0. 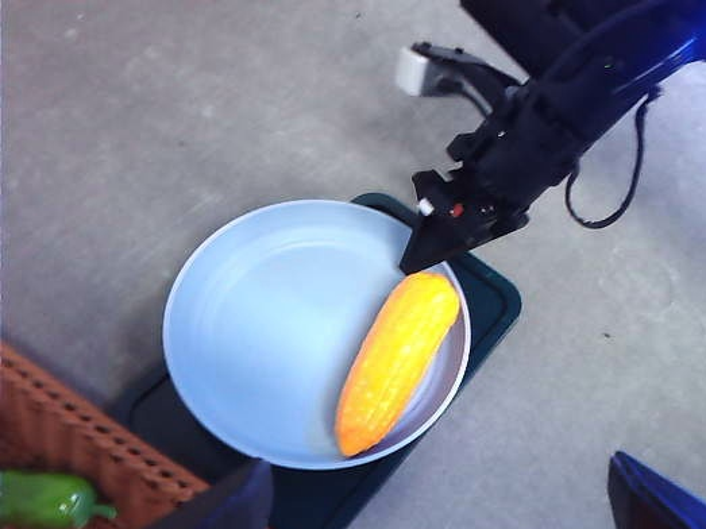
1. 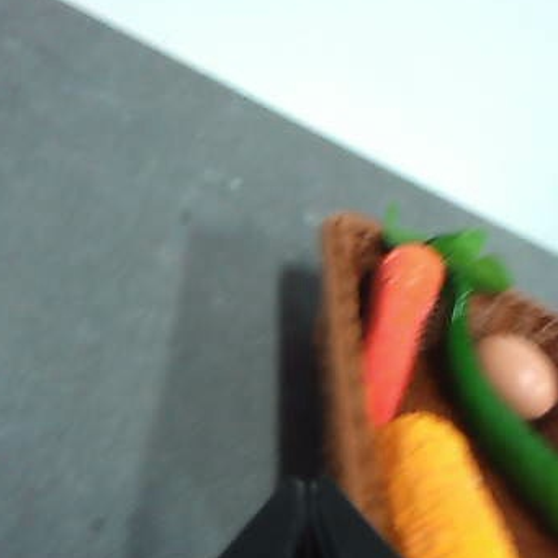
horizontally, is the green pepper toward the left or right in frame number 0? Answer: left
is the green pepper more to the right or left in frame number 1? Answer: right
